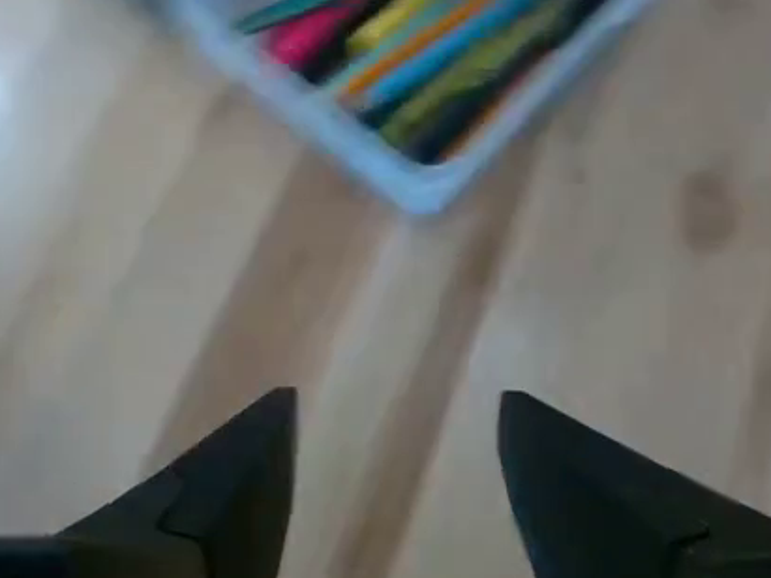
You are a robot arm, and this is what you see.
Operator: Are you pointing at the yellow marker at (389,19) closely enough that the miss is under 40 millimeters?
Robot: No.
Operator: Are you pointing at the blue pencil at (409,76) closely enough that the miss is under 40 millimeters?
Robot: No.
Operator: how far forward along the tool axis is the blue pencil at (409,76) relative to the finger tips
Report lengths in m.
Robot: Roughly 0.17 meters ahead of the tips.
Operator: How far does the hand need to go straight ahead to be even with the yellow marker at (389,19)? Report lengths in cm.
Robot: Looks like 19 centimeters.
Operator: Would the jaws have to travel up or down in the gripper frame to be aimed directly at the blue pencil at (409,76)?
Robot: The gripper should go up.
